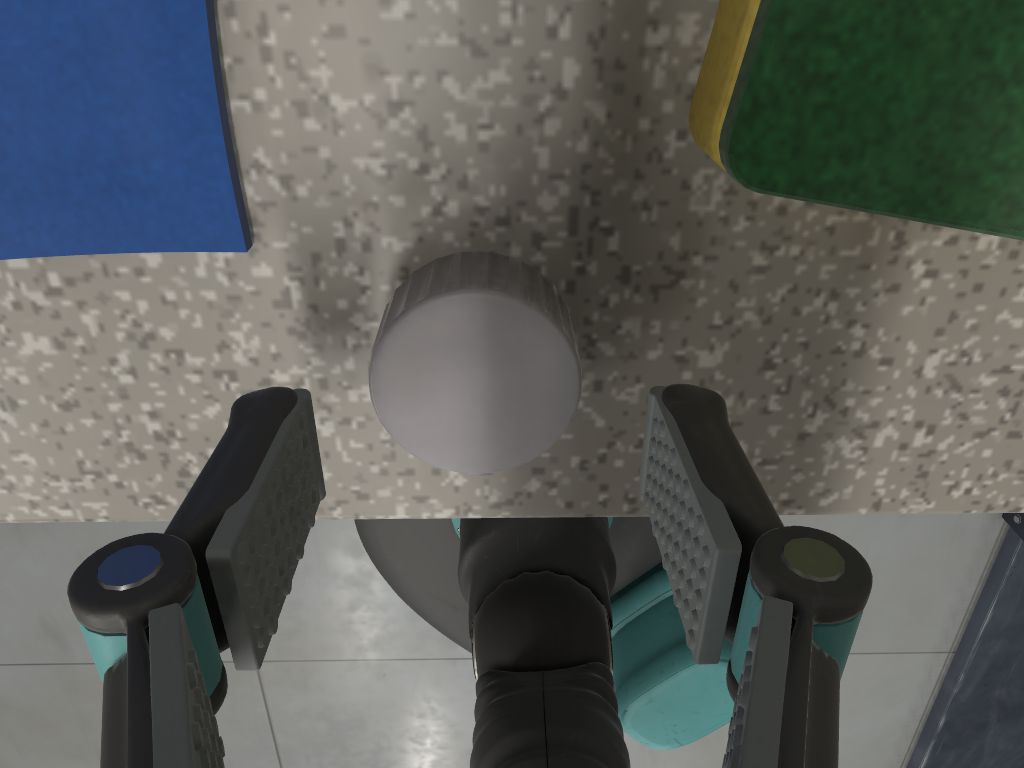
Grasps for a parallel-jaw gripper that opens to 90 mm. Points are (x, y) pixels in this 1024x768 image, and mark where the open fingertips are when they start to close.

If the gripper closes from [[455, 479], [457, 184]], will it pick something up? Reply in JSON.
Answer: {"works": true}

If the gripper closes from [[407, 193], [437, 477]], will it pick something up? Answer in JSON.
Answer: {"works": true}

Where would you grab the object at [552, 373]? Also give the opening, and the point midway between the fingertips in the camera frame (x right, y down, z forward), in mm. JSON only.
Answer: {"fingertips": [[328, 341], [622, 355]], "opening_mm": 66, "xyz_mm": [-8, -8, 169]}

